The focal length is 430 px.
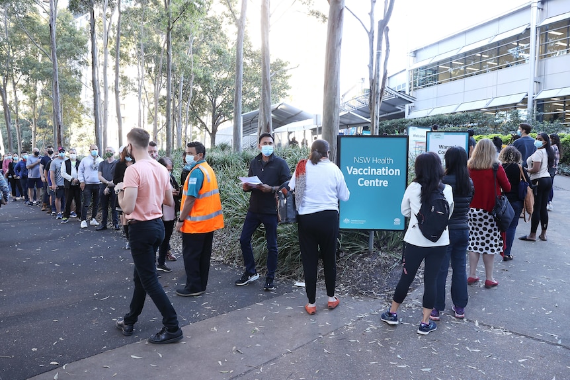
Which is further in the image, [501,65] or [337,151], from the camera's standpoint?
[501,65]

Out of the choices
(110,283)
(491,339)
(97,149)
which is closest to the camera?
(491,339)

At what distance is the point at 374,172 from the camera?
6.20 meters

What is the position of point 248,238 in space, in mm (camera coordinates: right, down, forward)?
(-494, 661, 5891)

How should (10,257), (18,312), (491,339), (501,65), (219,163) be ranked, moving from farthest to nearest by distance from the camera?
(501,65) → (219,163) → (10,257) → (18,312) → (491,339)

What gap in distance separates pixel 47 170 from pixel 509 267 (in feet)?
41.3

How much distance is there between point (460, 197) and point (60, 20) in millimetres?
33588

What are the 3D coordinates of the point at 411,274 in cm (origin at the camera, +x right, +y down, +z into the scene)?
(127, 85, 433)

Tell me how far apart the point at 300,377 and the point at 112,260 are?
4.96m

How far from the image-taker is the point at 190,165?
20.9 feet

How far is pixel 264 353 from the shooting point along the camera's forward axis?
391 centimetres

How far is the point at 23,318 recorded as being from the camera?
15.6 ft

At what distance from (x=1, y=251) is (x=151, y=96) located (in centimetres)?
4058

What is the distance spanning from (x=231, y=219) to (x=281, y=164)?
270cm

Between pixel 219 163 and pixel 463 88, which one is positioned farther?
pixel 463 88

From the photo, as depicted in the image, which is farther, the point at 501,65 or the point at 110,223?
the point at 501,65

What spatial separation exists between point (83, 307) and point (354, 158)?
13.2 feet

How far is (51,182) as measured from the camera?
1198 centimetres

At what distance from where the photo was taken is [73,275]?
652 cm

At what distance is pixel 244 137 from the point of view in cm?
3744

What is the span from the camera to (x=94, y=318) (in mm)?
4773

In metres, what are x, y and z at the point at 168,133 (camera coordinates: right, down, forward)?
(-5.22, -2.54, 19.23)

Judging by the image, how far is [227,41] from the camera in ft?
113
